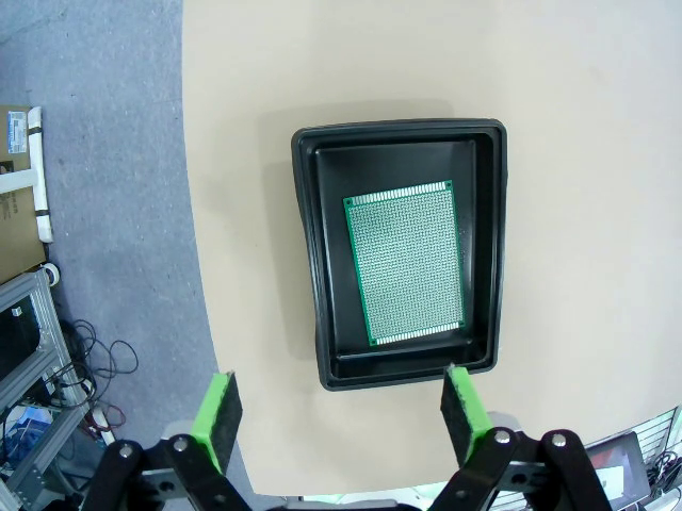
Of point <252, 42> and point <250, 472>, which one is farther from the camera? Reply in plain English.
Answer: Of the two, point <250, 472> and point <252, 42>, the farther is point <250, 472>.
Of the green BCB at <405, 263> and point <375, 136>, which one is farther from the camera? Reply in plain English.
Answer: Of the two, point <375, 136> and the green BCB at <405, 263>, the farther is the green BCB at <405, 263>.
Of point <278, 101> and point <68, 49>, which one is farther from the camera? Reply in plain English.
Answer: Of the two, point <68, 49> and point <278, 101>, the farther is point <68, 49>.
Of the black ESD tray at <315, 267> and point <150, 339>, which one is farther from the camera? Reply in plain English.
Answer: Of the two, point <150, 339> and the black ESD tray at <315, 267>, the farther is point <150, 339>.
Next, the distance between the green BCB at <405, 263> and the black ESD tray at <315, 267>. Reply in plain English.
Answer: As the crow flies, the green BCB at <405, 263> to the black ESD tray at <315, 267> is 7.2 centimeters.
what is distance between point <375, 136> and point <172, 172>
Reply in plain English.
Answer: A straight line from point <375, 136> to point <172, 172> would be 103.4 centimeters long.
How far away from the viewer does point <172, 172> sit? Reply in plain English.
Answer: The photo places point <172, 172> at a depth of 109.0 centimeters.
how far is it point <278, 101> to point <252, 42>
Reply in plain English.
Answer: Point <278, 101> and point <252, 42> are 4.9 centimeters apart.
